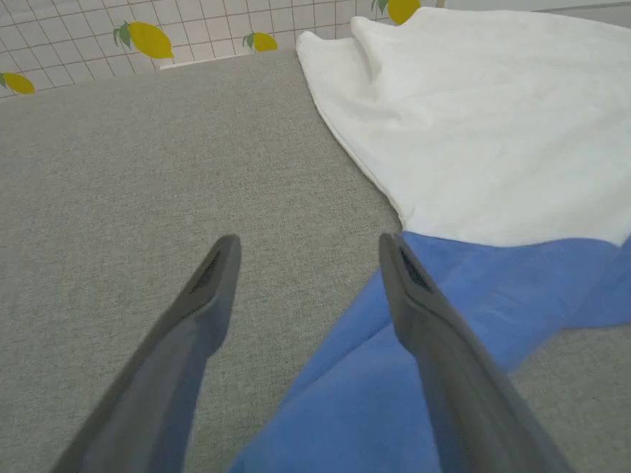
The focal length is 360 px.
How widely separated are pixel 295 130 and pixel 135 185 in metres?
0.120

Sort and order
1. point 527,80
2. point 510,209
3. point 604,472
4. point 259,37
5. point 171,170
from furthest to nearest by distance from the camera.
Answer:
point 259,37 > point 527,80 > point 171,170 > point 510,209 > point 604,472

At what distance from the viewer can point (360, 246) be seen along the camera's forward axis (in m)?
0.197

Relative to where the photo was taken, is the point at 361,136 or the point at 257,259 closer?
the point at 257,259

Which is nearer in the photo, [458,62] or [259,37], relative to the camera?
[458,62]

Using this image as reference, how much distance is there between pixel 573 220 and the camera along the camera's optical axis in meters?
0.197

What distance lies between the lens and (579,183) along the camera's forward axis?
8.41 inches

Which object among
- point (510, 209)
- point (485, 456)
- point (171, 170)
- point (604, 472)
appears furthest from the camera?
point (171, 170)

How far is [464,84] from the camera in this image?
28.6 centimetres

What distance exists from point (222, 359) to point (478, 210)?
0.160 meters

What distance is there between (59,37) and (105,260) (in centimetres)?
81.0

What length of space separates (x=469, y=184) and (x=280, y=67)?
215mm

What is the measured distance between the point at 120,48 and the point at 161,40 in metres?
0.097

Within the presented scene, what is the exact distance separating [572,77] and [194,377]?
35.8 centimetres

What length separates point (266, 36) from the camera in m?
0.802

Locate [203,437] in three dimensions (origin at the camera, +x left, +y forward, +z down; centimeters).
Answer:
(4.8, 15.0, 8.6)

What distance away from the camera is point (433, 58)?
12.46 inches

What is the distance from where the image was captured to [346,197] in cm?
21.7

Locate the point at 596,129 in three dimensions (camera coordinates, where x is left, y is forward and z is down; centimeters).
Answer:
(-19.4, 24.4, -7.4)

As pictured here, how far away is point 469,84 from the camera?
0.284 m

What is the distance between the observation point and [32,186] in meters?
0.243

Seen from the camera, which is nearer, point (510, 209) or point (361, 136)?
point (510, 209)

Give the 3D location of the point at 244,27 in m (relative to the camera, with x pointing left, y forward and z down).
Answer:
(0.162, 0.777, -0.480)
